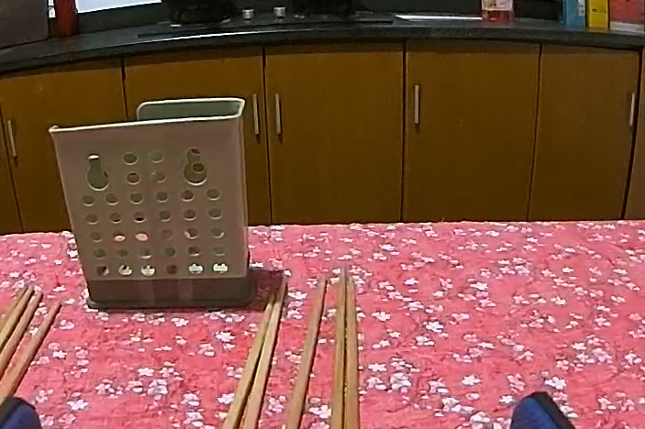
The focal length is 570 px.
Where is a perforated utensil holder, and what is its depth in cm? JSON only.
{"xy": [151, 188], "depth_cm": 37.7}
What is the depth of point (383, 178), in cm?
157.8
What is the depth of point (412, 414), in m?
0.30
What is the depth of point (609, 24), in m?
1.66
